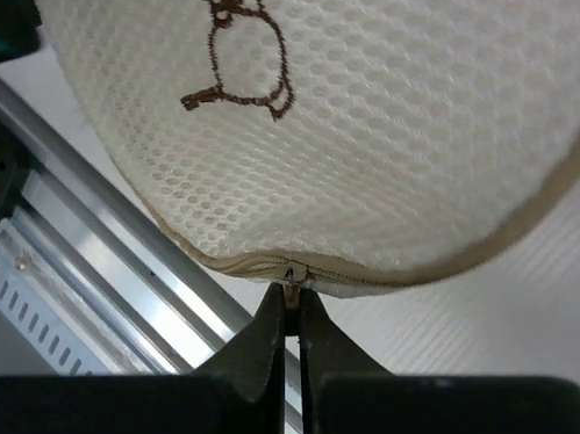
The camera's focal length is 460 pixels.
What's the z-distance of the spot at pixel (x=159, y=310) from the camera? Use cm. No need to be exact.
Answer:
27 centimetres.
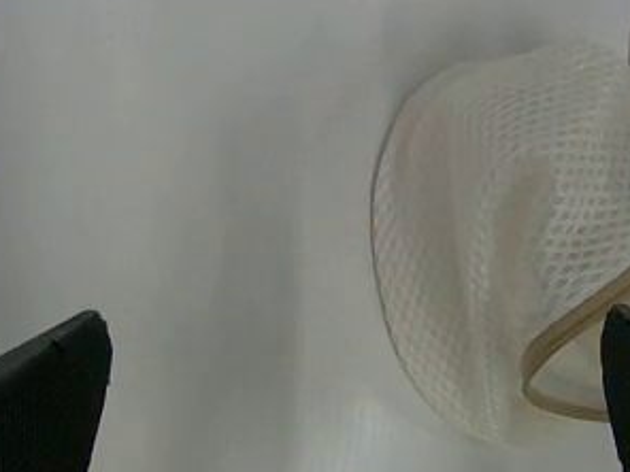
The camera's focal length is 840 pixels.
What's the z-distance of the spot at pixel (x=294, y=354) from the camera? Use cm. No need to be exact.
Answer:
28 centimetres.
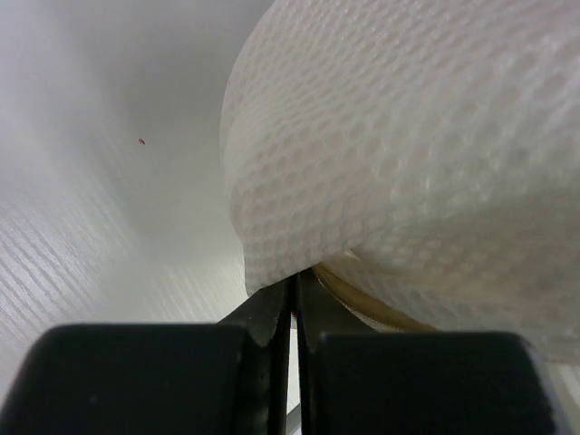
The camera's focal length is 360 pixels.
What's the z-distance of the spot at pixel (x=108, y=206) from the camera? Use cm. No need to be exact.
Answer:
19 centimetres.
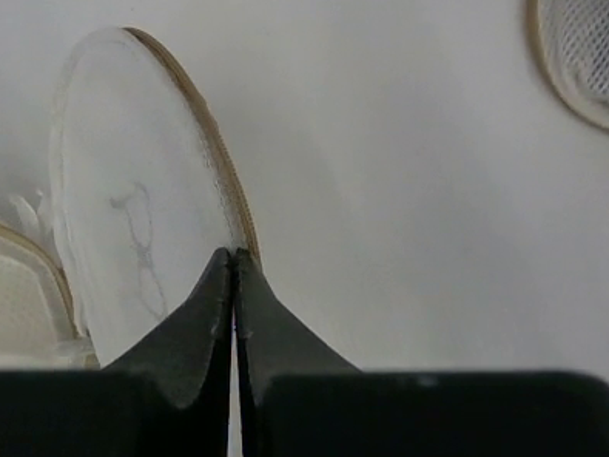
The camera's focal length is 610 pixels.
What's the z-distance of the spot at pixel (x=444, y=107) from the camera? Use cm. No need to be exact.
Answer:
37 centimetres.
